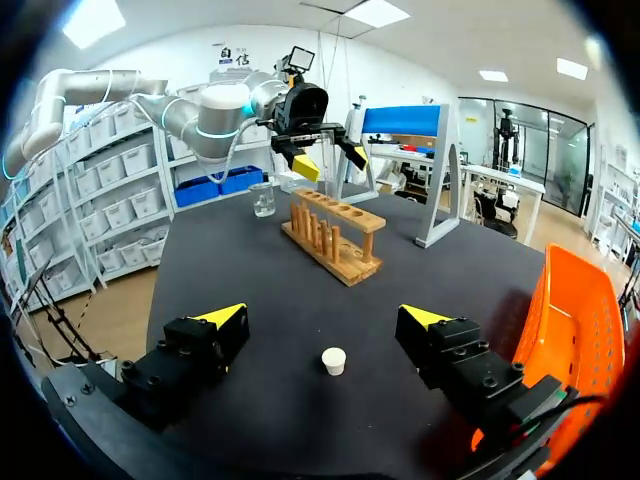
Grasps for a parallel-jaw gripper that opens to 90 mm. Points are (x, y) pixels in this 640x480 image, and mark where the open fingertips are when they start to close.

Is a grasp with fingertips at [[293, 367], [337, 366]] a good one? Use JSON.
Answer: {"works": false, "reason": "finger_hits_object"}

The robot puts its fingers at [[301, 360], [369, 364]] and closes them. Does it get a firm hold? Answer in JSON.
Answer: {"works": true}

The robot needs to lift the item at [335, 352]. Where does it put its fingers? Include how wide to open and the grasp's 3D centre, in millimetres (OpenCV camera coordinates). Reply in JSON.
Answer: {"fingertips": [[311, 367], [356, 364]], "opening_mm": 43, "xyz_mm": [10, 128, 174]}

